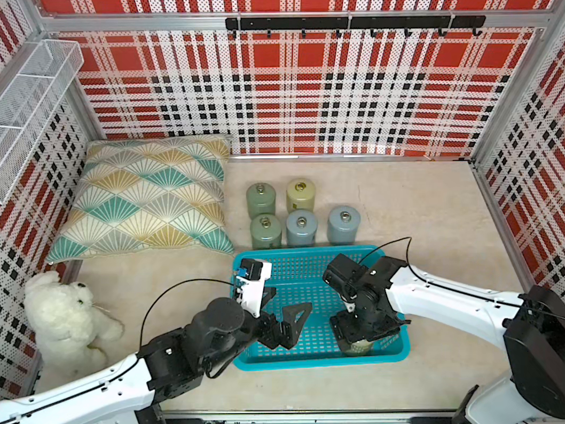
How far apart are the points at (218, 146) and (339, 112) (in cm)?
37.7
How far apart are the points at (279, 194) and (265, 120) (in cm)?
27.0
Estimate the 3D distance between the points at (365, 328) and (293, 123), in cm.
68.4
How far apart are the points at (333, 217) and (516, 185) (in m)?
0.541
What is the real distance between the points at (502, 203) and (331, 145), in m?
0.540
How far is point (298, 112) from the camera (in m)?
1.176
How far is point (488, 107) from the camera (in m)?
1.138
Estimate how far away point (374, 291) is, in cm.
61.7
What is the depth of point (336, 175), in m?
1.196
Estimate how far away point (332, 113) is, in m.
1.177
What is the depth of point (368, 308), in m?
0.637
